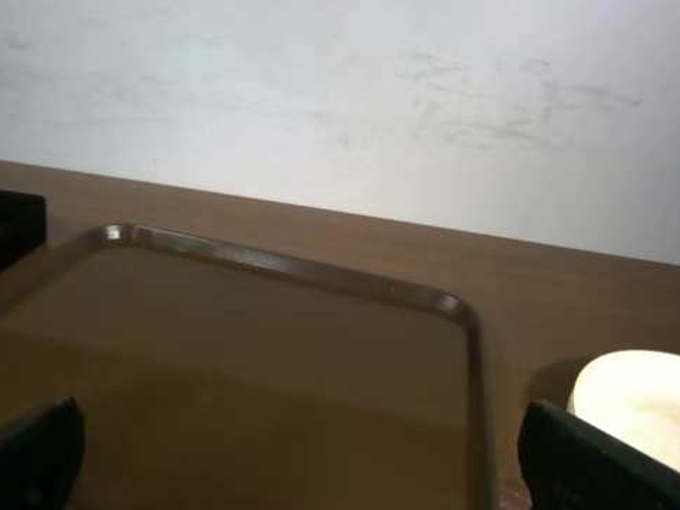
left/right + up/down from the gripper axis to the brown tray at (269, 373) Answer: 2.3 centimeters to the left / 15.4 centimeters down
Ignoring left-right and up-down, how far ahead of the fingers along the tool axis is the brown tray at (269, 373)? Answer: 20.4 centimeters
